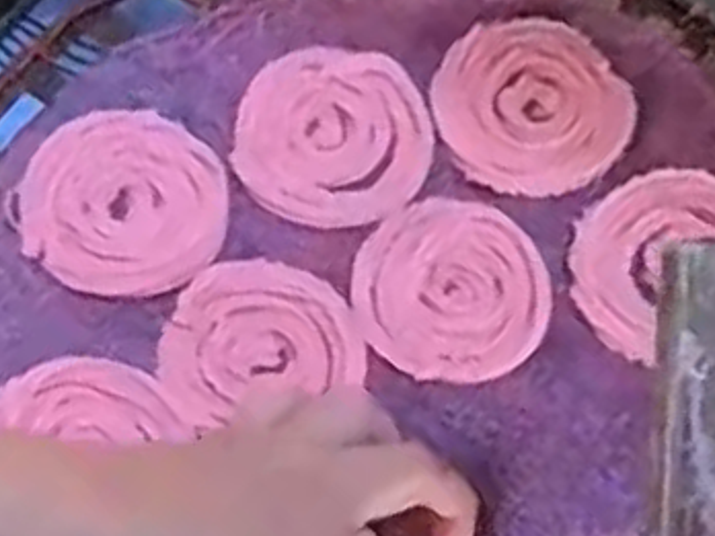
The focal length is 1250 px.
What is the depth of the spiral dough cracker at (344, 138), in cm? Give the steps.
Endpoints: (233, 138), (434, 138)
Physical size ≈ 8.4 cm
Size in the image = 434 - 233 = 201 px
Depth = focal length · physical size / size in the image = 1250 · 8.4 / 201 = 52.2 cm
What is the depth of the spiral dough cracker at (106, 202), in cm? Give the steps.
Endpoints: (9, 202), (229, 202)
Physical size ≈ 8.8 cm
Size in the image = 229 - 9 = 220 px
Depth = focal length · physical size / size in the image = 1250 · 8.8 / 220 = 50.0 cm
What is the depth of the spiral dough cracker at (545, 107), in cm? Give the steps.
Endpoints: (430, 107), (638, 108)
Physical size ≈ 8.7 cm
Size in the image = √((638 - 430)² + (108 - 107)²) = 208 px
Depth = focal length · physical size / size in the image = 1250 · 8.7 / 208 = 52.3 cm
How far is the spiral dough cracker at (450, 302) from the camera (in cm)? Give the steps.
Endpoints: (348, 293), (552, 293)
Physical size ≈ 8.1 cm
Size in the image = 552 - 348 = 204 px
Depth = focal length · physical size / size in the image = 1250 · 8.1 / 204 = 49.6 cm
